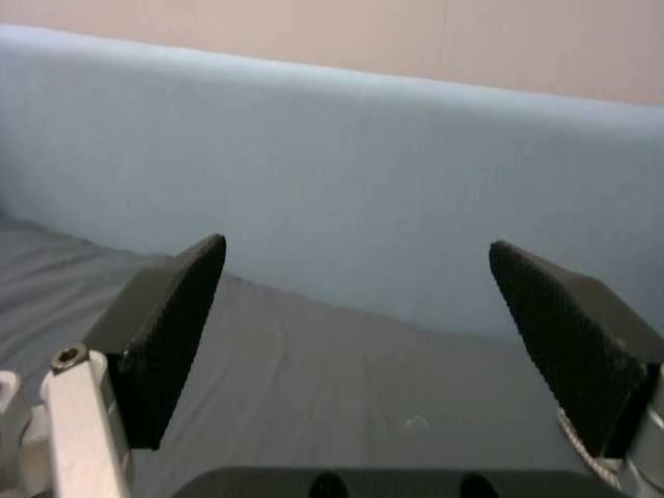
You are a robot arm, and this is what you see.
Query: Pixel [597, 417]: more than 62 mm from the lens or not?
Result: yep
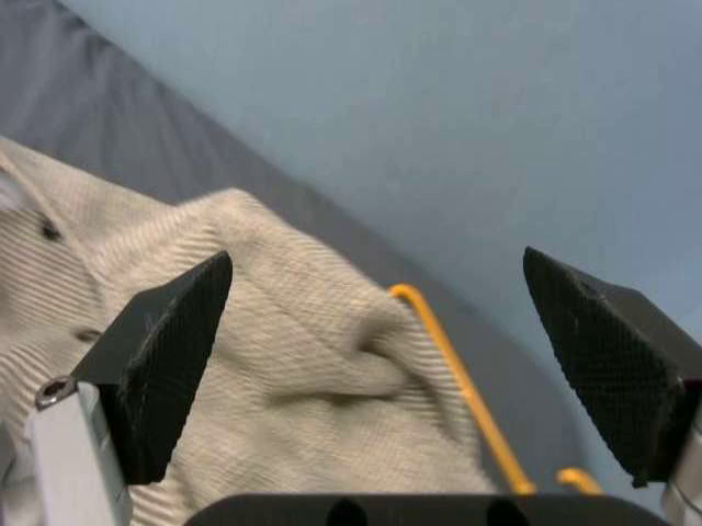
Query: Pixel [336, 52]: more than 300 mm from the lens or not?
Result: yep
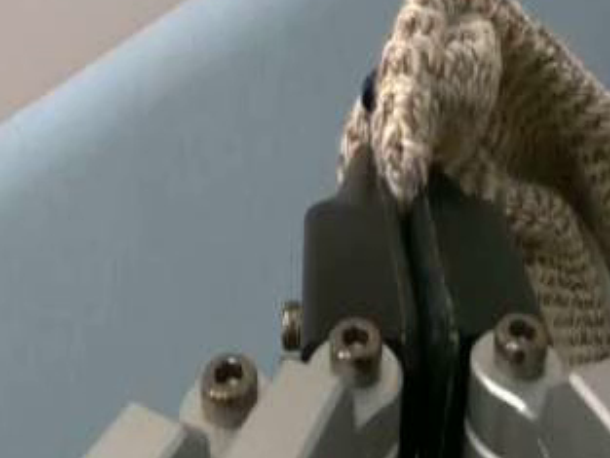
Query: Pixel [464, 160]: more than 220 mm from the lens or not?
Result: nope
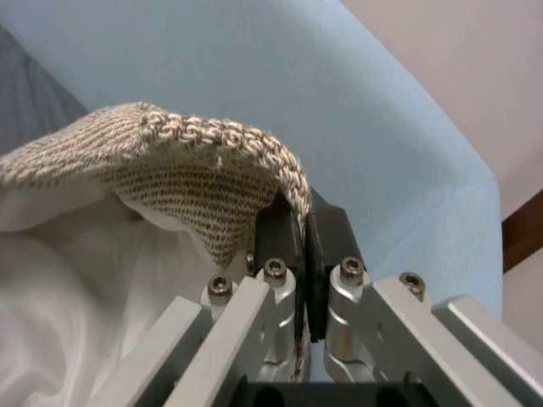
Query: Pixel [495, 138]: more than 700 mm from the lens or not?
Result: nope
